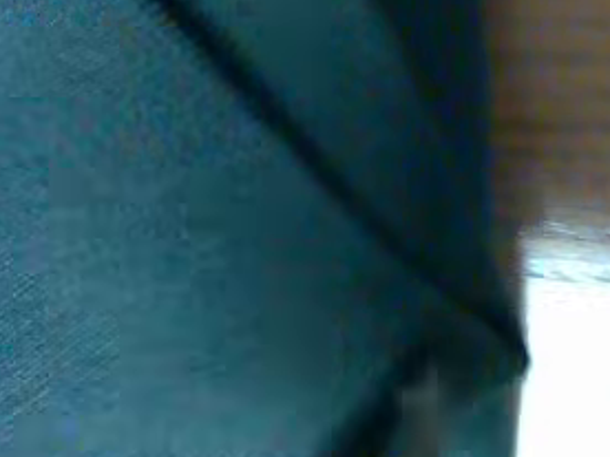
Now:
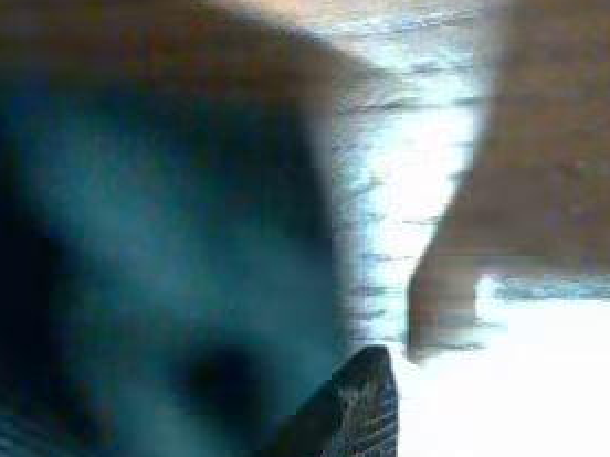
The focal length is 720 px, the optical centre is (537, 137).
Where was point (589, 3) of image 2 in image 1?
out of view
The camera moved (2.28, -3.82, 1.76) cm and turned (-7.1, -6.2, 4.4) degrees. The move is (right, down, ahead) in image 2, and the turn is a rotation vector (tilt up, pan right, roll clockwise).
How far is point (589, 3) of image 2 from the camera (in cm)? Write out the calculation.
Same point in image 1: out of view, so can't triangulate
Estimated depth ~ 8.5 cm
